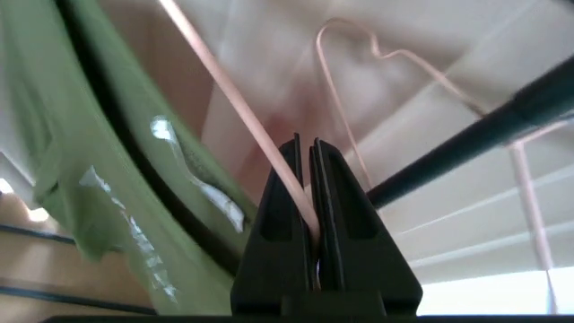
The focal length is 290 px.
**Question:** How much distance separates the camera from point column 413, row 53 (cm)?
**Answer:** Its depth is about 32.8 centimetres.

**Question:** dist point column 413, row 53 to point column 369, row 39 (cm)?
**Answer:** I get 5.4 centimetres.

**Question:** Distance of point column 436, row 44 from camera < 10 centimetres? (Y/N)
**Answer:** N

